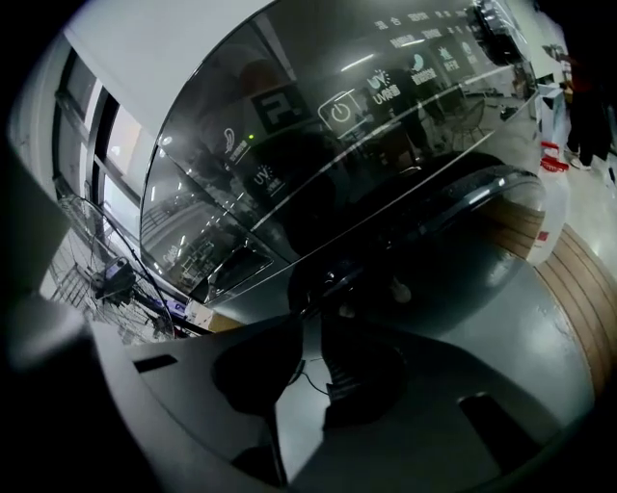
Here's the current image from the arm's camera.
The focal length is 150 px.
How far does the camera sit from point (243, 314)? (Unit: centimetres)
About 20.0 centimetres
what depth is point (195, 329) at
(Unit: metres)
About 0.540 metres
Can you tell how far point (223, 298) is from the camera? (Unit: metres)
About 0.168 metres
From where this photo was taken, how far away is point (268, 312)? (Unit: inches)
About 7.5 inches
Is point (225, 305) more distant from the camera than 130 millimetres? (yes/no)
Yes
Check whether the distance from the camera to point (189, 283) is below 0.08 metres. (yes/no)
No
